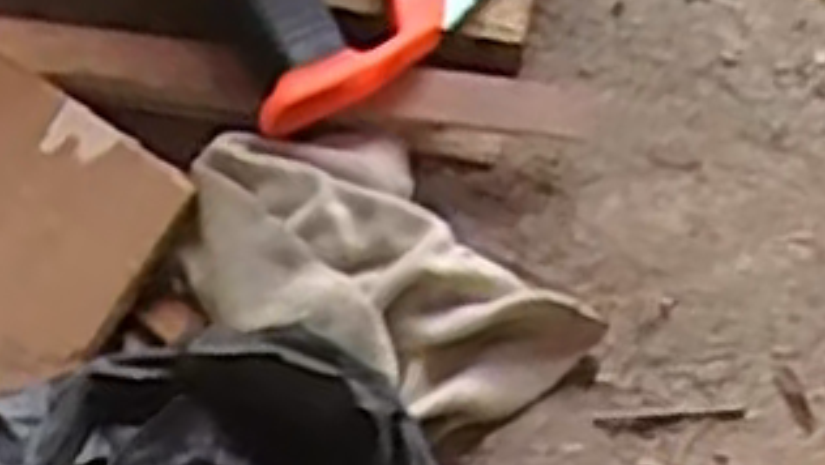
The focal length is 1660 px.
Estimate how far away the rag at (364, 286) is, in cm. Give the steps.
Opposite edges: (189, 167), (577, 369)
True span ≈ 16.6 cm
Span in the image = sqrt((577 - 189)^2 + (369 - 167)^2) = 437 px
Depth = focal length * true span / span in the image = 1660 * 16.6 / 437 = 63.1 cm
